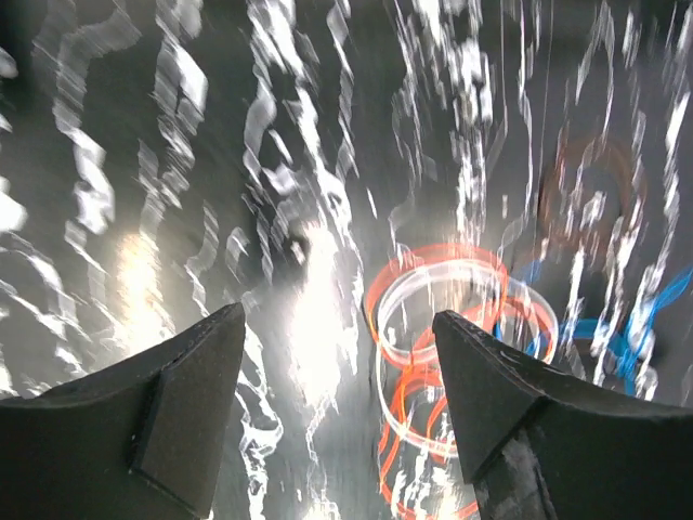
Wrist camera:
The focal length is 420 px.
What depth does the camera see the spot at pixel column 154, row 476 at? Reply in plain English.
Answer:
3.0 inches.
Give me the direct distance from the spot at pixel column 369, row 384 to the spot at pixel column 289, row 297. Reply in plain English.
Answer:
I get 3.5 inches.
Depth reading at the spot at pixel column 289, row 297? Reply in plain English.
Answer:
Roughly 11.1 inches from the viewpoint.
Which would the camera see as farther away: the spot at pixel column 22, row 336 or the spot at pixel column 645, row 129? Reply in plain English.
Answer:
The spot at pixel column 645, row 129 is the farther one.
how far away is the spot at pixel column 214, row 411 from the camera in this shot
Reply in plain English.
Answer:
The camera is 4.4 inches from the spot at pixel column 214, row 411.
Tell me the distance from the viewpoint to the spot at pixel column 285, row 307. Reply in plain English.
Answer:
Depth: 11.1 inches.
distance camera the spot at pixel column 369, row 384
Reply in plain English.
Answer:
12.0 inches.
